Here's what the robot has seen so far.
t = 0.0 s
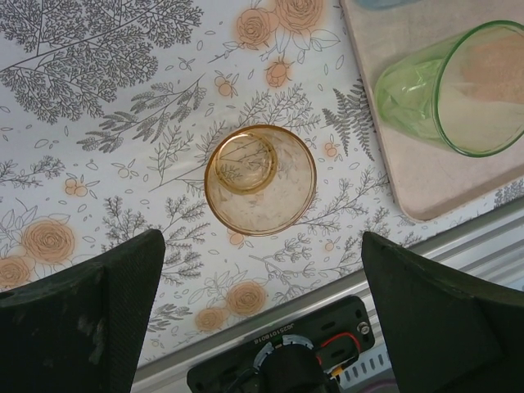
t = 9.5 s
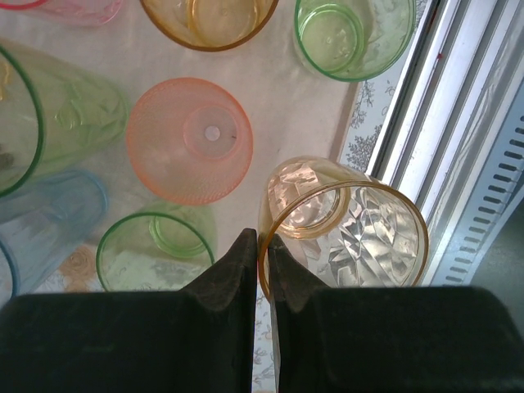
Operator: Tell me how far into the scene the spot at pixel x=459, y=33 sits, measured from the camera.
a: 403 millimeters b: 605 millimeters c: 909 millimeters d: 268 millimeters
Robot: d: 268 millimeters
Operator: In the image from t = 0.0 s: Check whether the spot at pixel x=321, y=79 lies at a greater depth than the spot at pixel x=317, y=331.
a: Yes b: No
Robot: b: No
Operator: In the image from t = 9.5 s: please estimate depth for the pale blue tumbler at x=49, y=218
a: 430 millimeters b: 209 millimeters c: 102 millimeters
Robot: b: 209 millimeters
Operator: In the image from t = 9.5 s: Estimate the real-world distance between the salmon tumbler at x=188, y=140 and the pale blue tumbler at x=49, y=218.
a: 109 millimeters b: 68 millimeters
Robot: a: 109 millimeters
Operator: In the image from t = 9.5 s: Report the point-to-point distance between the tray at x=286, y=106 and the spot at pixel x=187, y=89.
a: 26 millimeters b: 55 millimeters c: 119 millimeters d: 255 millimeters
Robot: c: 119 millimeters
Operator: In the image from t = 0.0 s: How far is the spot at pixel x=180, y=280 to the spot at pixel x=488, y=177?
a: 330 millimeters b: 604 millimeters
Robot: a: 330 millimeters
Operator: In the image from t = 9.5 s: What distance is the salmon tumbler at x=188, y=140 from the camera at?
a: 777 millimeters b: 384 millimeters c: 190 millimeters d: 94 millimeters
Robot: c: 190 millimeters
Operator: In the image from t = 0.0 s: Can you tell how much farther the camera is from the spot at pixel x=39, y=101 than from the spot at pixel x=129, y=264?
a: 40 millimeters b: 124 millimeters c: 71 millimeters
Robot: b: 124 millimeters
